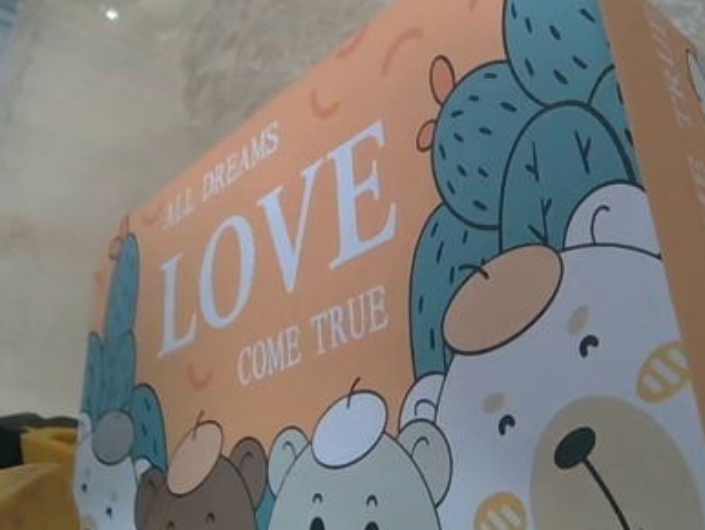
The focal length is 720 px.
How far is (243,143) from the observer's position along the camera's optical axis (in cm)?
17.2

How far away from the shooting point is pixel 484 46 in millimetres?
116

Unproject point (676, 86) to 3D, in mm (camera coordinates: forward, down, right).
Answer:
(112, -29, 53)

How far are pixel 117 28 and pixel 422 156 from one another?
444mm

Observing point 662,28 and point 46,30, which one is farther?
point 46,30

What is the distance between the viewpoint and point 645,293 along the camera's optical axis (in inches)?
3.36

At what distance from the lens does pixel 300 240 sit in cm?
14.5

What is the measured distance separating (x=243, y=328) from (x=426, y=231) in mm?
54

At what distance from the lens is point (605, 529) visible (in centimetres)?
8.3

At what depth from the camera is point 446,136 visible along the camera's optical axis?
11.9 cm

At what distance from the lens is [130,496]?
17.7cm

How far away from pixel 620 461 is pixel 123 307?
153mm

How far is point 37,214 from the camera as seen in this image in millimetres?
545

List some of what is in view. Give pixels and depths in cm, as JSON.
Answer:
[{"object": "box", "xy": [397, 355], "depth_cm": 11.6}]

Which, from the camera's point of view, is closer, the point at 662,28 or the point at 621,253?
the point at 621,253

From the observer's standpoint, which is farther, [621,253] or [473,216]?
[473,216]

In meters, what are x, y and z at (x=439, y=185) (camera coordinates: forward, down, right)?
(0.117, -0.013, 0.014)

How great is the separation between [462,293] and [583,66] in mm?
38
